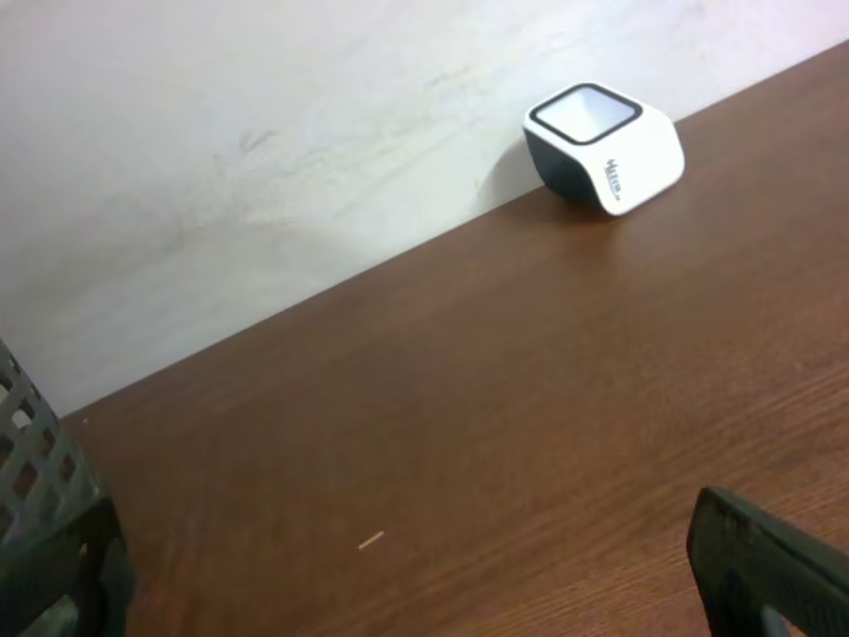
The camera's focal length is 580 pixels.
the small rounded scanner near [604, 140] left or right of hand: right
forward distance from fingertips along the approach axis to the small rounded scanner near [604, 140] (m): 0.420
